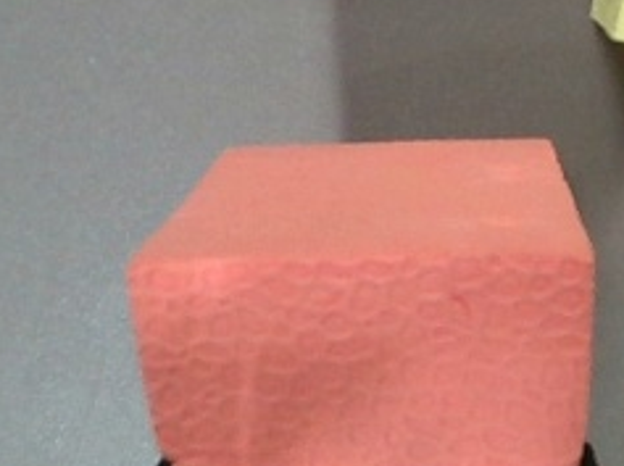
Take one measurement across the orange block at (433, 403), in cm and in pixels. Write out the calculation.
Actual size: about 5.6 cm
Edges: (152, 406), (586, 402)
Size in pixels = sqrt((586 - 152)^2 + (406 - 402)^2) = 434 px
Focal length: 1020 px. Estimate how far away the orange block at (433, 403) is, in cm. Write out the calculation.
Distance from the camera = focal length * actual size / size in pixels = 1020 * 5.6 / 434 = 13.2 cm
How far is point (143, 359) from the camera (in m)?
0.130
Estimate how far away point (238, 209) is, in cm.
14.7
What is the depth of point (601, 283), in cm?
24.1
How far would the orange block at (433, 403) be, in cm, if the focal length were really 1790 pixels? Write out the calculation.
Distance from the camera = focal length * actual size / size in pixels = 1790 * 5.6 / 434 = 23.1 cm
